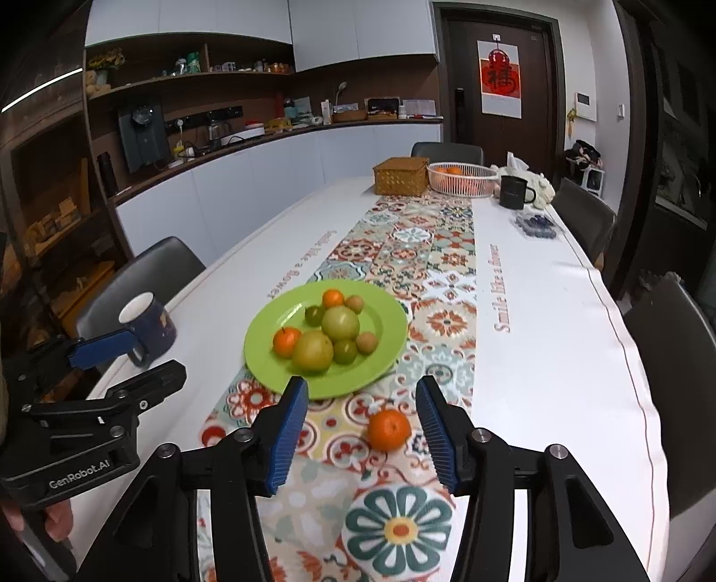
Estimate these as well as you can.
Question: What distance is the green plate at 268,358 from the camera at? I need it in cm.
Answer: Close to 33.4cm.

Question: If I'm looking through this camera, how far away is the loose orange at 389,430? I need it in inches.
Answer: The depth is 9.0in.

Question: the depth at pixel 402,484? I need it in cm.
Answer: Somewhere near 21.3cm.

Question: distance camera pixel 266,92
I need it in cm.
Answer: Estimated at 161.1cm.

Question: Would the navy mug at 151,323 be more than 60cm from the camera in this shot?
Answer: No

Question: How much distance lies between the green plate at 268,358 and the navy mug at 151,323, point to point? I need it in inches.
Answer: ~8.3in

